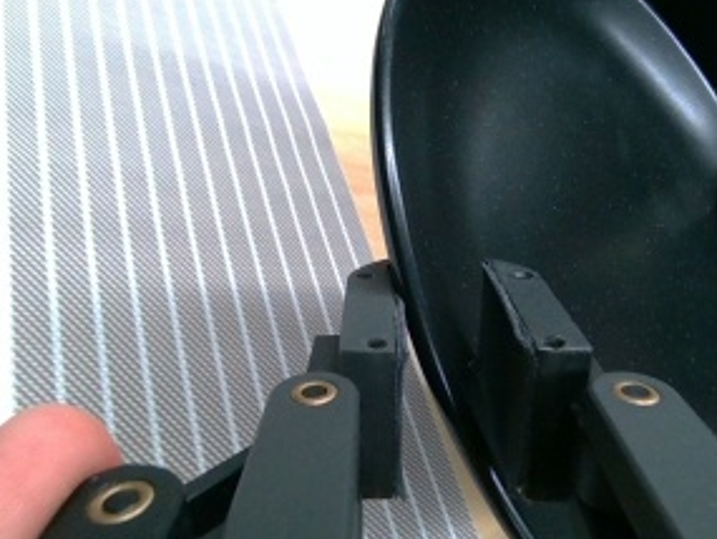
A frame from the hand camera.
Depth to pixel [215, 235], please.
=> Looks like 23.4 cm.
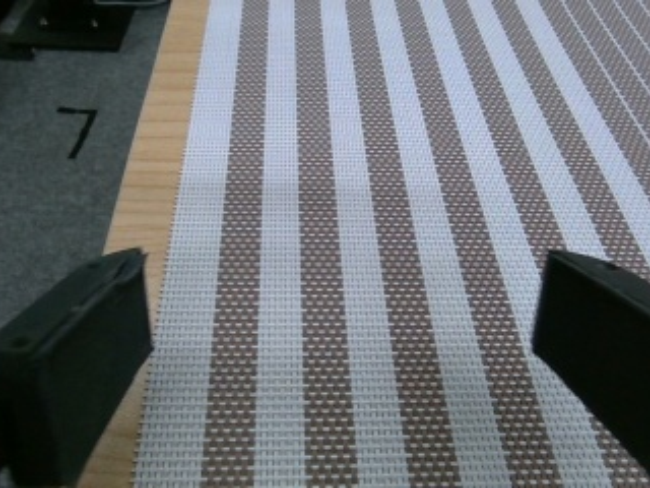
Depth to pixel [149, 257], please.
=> Looks like 12.2 cm.
